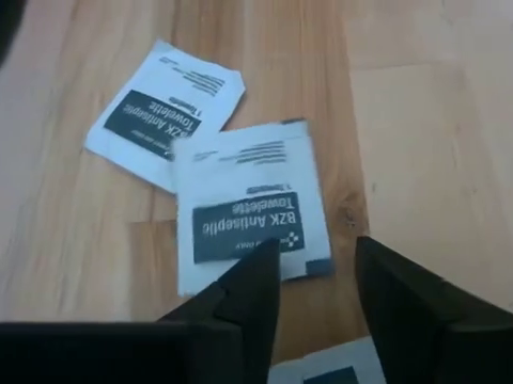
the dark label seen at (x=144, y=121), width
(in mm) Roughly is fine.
20 millimeters
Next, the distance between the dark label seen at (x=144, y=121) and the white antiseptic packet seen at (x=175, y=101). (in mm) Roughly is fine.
14 millimeters
